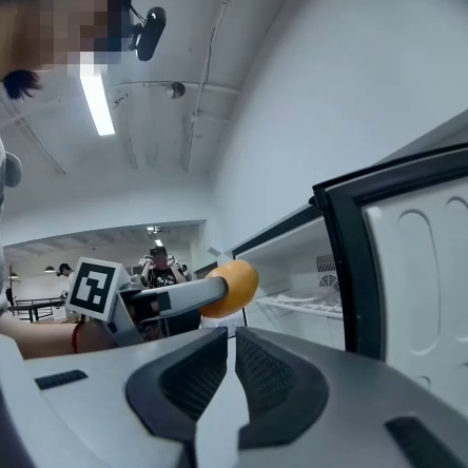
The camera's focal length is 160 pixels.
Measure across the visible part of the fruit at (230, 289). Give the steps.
Actual size ≈ 7.0 cm
Edges: (225, 315), (237, 260)
Apparent size = √((237 - 225)² + (315 - 260)²) = 56 px
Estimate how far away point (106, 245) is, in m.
3.543
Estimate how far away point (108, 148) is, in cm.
184.0
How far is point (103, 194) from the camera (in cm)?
209.8
